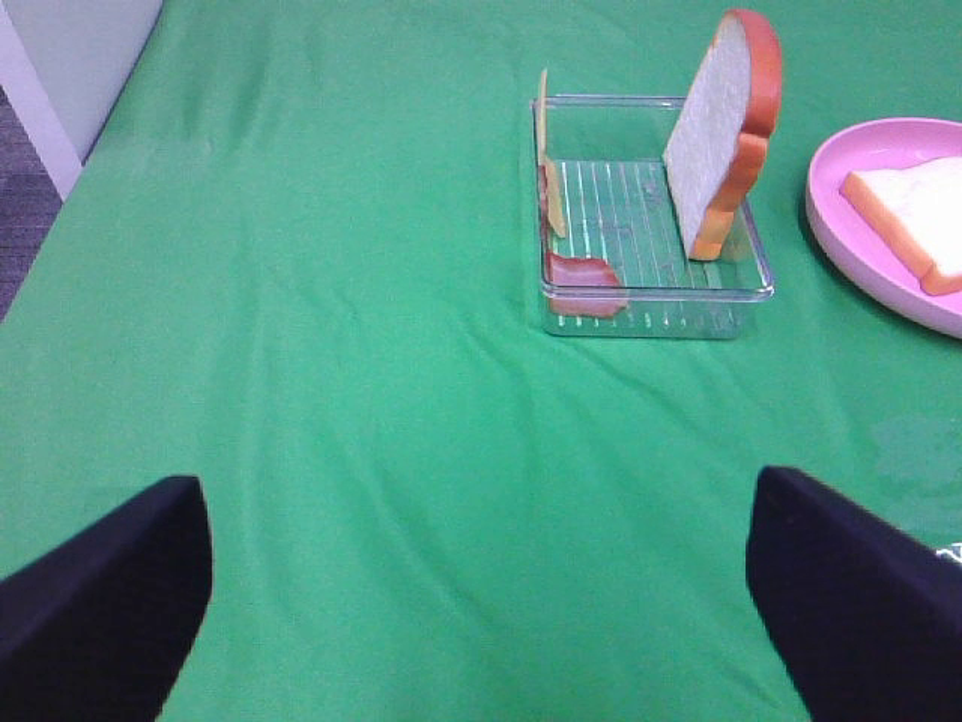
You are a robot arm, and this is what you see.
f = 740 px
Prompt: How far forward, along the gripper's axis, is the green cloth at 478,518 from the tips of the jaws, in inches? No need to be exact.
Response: 9 in

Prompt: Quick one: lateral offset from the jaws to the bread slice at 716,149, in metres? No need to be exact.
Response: Right by 0.15 m

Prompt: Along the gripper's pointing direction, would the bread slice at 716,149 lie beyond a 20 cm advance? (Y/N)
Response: Y

